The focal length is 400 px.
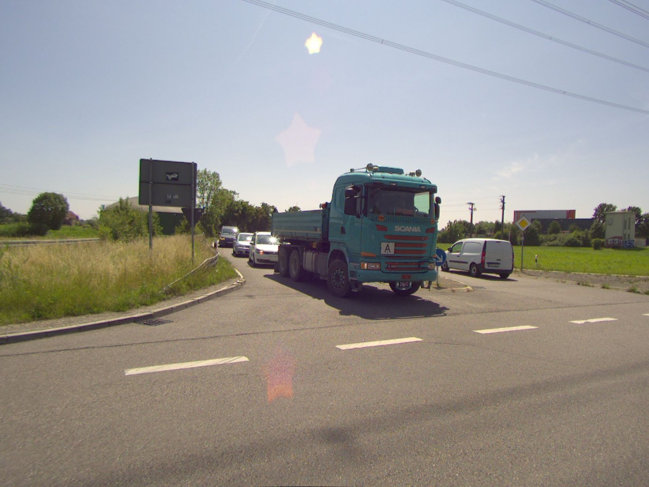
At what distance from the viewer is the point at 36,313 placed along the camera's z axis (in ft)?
22.5

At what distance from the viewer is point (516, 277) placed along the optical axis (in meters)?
18.1

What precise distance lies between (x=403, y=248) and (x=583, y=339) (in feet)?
14.5

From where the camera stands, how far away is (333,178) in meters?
11.5

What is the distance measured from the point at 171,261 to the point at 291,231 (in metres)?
4.45

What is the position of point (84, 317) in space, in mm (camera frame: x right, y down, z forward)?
(-4311, 1287, 6966)

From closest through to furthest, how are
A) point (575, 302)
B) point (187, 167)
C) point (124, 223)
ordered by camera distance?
point (575, 302) < point (187, 167) < point (124, 223)

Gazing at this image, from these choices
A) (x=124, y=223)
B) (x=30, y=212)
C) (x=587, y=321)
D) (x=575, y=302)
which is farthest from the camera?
(x=30, y=212)

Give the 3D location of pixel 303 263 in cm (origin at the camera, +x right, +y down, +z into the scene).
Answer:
(-71, 65, 1324)

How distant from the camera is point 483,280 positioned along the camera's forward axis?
16.2 m

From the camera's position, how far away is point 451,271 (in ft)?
64.5

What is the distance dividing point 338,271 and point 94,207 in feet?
122

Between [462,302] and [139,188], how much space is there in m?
11.4

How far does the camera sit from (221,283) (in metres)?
11.1

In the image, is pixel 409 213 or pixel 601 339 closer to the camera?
pixel 601 339

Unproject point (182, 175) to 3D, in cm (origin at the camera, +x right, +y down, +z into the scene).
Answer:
(-526, -241, 1454)

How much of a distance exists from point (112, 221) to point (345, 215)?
34147 mm

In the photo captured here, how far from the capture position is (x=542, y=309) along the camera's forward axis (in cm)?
1026

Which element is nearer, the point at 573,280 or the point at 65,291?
the point at 65,291

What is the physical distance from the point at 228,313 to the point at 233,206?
7279cm

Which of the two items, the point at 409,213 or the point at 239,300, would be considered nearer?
the point at 239,300

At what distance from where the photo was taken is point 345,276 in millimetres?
10623

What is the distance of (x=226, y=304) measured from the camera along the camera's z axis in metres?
8.93
